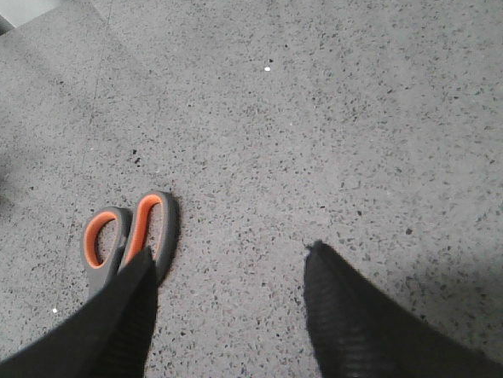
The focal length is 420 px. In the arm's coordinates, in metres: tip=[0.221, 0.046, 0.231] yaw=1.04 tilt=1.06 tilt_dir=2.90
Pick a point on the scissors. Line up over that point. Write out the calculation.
Scissors: pixel (129, 243)
Going straight down, the gripper lands at: (350, 356)
Offset right in the image ≈ -0.132 m
Offset up in the image ≈ 0.083 m
Image right, in the arm's axes = (cos(yaw), sin(yaw)) = (cos(1.04), sin(1.04)) = (0.506, 0.862)
Image up, in the arm's axes = (-sin(yaw), cos(yaw)) = (-0.862, 0.506)
Move = offset right × image right + offset up × image up = -0.132 × (0.506, 0.862) + 0.083 × (-0.862, 0.506) = (-0.138, -0.072) m
Goal = tip + move = (0.221, 0.046) + (-0.138, -0.072) = (0.083, -0.026) m
Distance to move = √((-0.138)² + (-0.072)²) = 0.156 m
Lined up before the move (within 0.02 m)? 0.156 ≥ 0.02, so no
